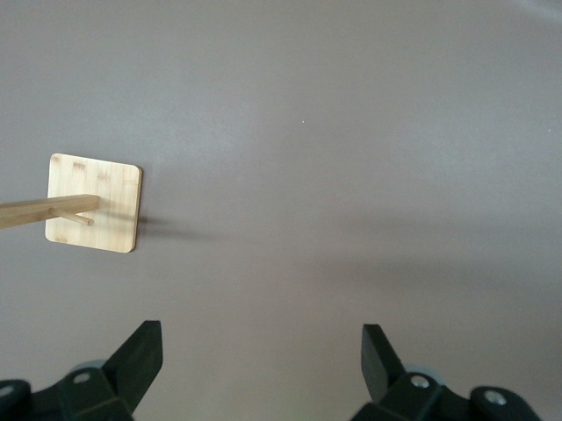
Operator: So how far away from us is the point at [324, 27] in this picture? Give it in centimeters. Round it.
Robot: roughly 58cm
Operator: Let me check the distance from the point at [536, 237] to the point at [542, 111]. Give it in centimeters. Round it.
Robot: roughly 22cm
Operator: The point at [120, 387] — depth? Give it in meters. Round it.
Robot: roughly 0.12m
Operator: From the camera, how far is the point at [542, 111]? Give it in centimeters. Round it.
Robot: roughly 59cm
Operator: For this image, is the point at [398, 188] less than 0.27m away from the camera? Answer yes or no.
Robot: no
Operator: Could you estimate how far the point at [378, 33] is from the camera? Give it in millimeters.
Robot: roughly 578mm
